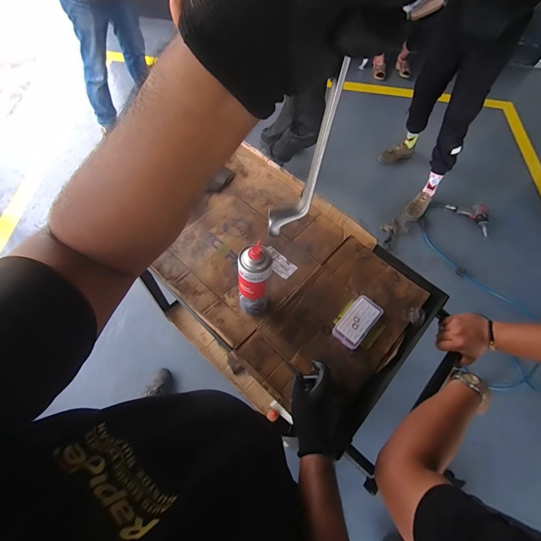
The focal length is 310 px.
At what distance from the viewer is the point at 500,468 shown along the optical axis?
4.133 ft

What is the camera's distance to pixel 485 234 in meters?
1.852

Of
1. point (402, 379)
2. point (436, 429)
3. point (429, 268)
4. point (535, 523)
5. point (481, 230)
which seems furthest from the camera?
point (481, 230)

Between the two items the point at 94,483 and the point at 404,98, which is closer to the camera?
the point at 94,483

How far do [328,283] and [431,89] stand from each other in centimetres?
164.8

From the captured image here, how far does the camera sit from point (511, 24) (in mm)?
1327

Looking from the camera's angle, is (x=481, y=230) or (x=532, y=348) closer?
(x=532, y=348)

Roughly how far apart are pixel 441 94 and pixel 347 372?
184.3cm

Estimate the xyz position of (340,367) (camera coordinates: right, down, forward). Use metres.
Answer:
(0.152, 0.212, 0.665)

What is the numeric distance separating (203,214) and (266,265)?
363 mm

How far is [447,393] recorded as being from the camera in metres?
0.620

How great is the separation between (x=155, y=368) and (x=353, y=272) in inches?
41.08

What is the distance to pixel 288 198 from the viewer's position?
33.45 inches

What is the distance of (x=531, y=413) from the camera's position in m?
1.340

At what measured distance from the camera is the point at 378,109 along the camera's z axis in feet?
6.658

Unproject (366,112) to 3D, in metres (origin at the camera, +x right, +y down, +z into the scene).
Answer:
(0.653, -1.077, 2.082)

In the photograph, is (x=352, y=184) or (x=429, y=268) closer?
(x=429, y=268)

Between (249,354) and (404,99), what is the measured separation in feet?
6.544

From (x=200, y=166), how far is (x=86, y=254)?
0.434 ft

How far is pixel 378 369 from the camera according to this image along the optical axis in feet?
2.225

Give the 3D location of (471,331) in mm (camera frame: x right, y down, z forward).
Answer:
(456, 137, 692)

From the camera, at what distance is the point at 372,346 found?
699 mm

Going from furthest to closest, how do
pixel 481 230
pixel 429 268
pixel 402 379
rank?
pixel 481 230 > pixel 429 268 > pixel 402 379
